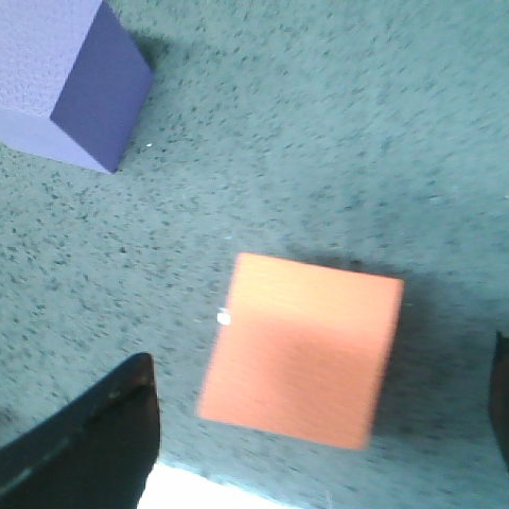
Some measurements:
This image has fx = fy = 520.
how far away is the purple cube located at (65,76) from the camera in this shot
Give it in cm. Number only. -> 21.4
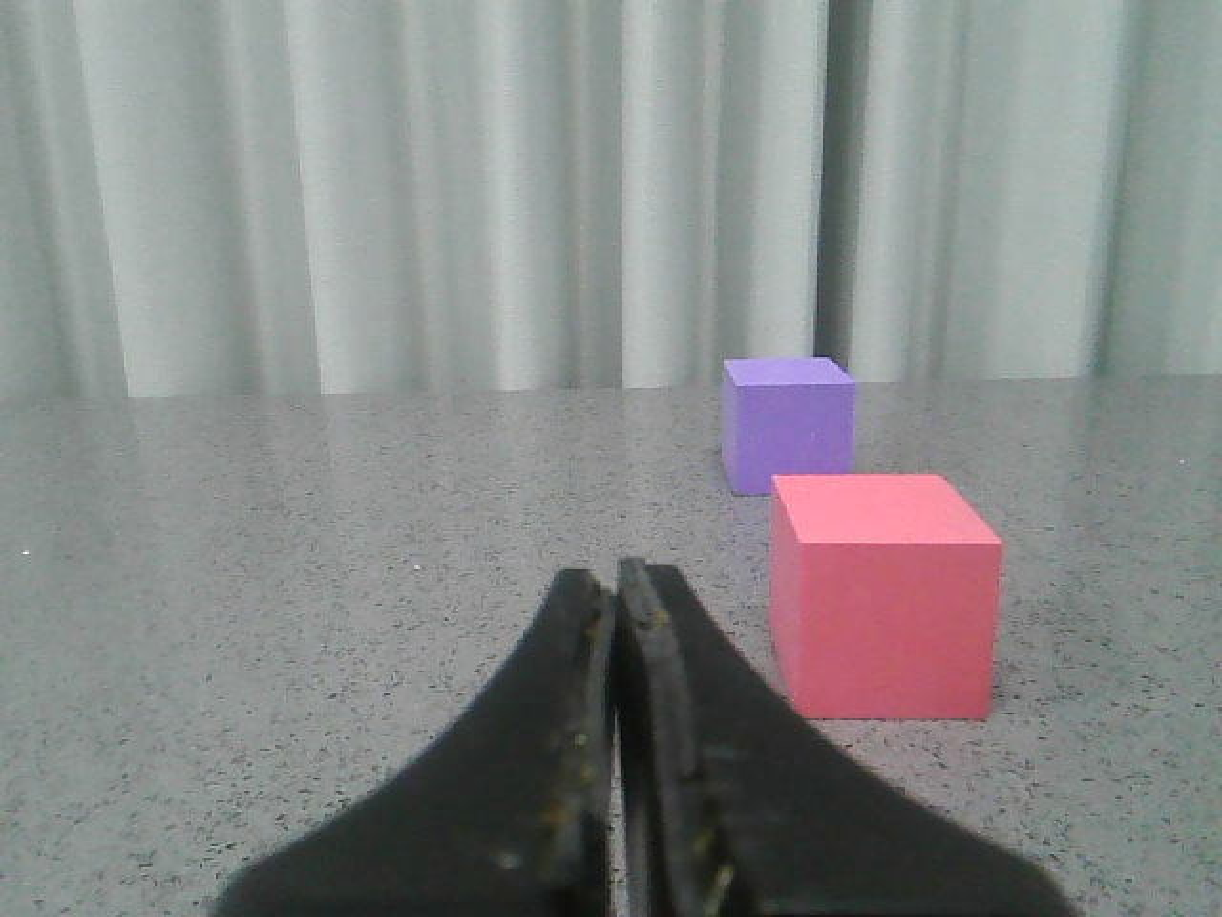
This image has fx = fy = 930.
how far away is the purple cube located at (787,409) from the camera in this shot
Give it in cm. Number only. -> 47.7
